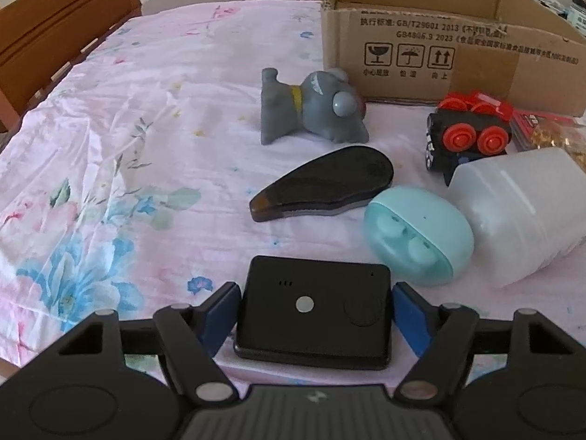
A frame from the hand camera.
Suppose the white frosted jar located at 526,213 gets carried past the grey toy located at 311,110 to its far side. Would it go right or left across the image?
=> left
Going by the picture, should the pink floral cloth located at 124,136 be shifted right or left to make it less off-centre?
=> right
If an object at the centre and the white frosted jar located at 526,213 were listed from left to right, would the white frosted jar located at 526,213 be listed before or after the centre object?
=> after
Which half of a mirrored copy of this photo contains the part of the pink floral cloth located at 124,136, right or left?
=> right
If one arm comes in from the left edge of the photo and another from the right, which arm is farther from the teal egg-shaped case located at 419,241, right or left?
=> left
